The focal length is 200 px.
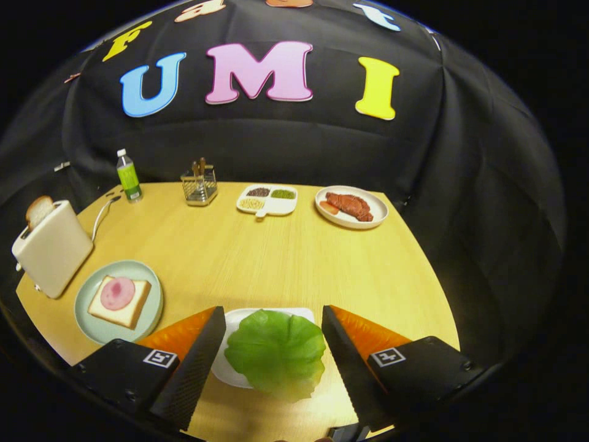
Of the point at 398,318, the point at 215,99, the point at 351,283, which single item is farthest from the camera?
the point at 215,99

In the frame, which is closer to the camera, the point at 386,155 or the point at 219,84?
the point at 219,84

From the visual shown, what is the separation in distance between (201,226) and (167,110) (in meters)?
0.560

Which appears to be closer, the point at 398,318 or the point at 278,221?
the point at 398,318

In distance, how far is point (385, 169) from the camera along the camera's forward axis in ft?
2.359

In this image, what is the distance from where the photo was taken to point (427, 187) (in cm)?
72.6

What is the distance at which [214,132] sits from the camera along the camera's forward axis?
614 mm

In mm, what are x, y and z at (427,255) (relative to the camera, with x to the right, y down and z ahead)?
(617, 170, 770)

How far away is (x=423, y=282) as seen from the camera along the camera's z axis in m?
0.315

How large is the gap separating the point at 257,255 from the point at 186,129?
1.997 ft

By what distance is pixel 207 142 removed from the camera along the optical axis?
0.634 meters

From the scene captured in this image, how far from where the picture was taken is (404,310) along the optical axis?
268 millimetres

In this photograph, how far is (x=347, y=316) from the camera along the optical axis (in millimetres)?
122

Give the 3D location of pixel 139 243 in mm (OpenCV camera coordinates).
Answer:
(-368, 58, 375)

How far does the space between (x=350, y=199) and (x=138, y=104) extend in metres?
0.904

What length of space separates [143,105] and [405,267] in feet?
3.420

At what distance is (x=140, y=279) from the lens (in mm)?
274

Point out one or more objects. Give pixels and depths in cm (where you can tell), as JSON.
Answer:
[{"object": "cream toaster", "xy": [53, 248]}, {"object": "pale green plate", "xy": [91, 319]}, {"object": "green bottle", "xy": [128, 177], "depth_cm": 48.8}, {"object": "white tray", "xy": [238, 315]}, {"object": "wooden table", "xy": [272, 252], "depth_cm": 39.1}, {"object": "wire utensil holder", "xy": [199, 183]}]
